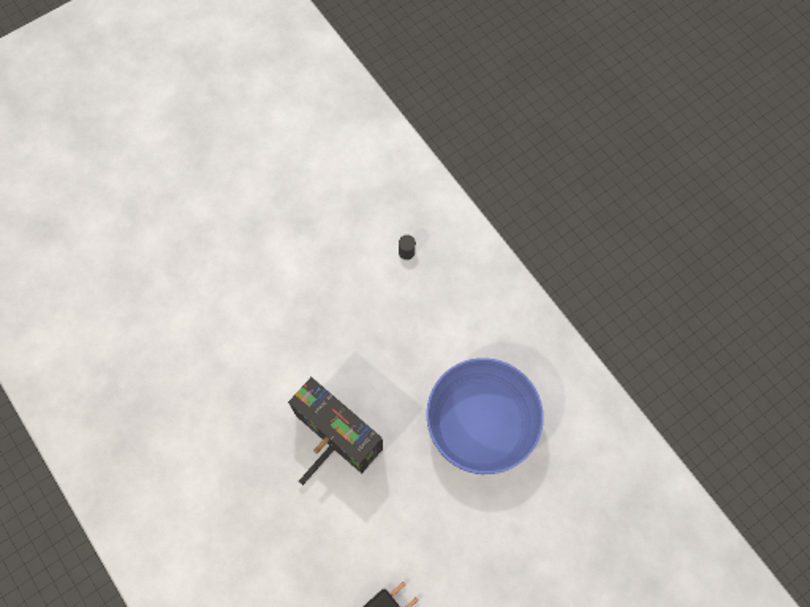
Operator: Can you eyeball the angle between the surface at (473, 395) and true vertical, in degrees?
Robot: 90°
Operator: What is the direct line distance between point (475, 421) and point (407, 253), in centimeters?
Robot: 19cm
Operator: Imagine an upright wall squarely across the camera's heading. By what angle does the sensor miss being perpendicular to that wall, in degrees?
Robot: 19°
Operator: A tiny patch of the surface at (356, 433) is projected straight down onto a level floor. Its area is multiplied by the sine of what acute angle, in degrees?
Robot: 90°
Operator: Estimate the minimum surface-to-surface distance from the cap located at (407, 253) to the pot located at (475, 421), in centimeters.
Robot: 14cm
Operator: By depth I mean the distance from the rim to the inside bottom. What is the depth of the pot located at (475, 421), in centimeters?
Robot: 5cm
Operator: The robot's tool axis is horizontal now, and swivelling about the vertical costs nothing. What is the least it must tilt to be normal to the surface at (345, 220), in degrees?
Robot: 90°
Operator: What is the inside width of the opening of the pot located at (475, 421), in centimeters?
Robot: 11cm
